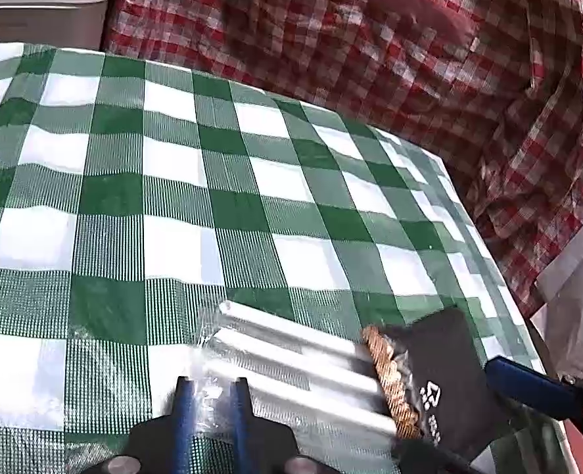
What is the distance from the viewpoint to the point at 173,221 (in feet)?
0.55

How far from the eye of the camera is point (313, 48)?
0.53 meters

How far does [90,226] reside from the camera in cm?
14.6

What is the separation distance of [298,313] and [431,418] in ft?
0.22

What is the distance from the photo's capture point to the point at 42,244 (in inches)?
5.13

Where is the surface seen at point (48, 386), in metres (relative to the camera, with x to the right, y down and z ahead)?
(-0.072, 0.044, 0.099)

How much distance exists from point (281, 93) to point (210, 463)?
0.58 meters

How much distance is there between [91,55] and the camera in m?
0.22

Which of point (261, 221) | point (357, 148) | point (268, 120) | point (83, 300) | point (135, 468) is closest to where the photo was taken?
point (135, 468)

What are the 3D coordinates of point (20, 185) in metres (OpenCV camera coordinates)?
(-0.113, -0.025, 0.143)

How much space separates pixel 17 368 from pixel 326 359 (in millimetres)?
111

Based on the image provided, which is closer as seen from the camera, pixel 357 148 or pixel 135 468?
pixel 135 468

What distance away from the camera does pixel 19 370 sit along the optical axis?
98 millimetres

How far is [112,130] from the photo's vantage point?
0.19 metres

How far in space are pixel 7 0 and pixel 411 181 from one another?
1.269 ft

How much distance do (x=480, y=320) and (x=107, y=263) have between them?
0.655 ft

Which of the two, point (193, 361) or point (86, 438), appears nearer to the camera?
point (86, 438)

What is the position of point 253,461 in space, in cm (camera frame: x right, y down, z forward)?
(-0.7, 4.9, 7.9)

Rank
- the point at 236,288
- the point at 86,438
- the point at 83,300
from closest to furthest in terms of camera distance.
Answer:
1. the point at 86,438
2. the point at 83,300
3. the point at 236,288

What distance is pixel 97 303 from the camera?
0.13m

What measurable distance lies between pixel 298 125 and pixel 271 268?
0.13 m

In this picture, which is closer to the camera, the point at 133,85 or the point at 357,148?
the point at 133,85

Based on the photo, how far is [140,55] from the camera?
519mm
